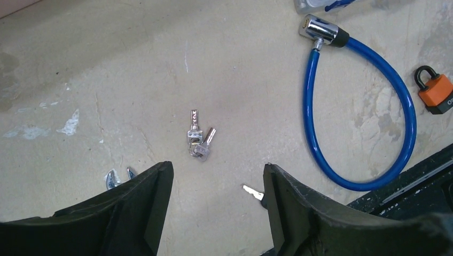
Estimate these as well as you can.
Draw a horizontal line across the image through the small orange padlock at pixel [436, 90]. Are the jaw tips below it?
yep
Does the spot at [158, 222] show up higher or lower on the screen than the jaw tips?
lower
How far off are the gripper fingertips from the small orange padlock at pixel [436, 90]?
36.1 cm
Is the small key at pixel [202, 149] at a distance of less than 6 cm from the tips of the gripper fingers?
nope
